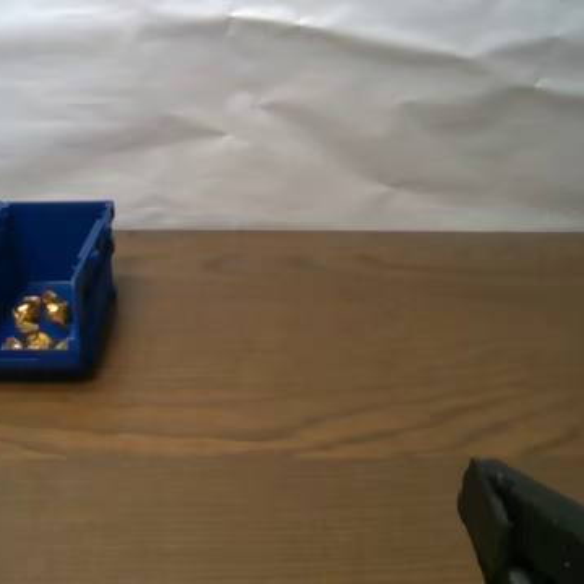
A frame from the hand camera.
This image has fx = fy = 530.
Relative to my fingers, the tray at (54, 214) is on my left.
Aligning the TCP with the gold candies at (30, 313) requires a shift to the left.
The tray at (54, 214) lies ahead of the gripper tips, along the gripper axis, by 12.8 inches.
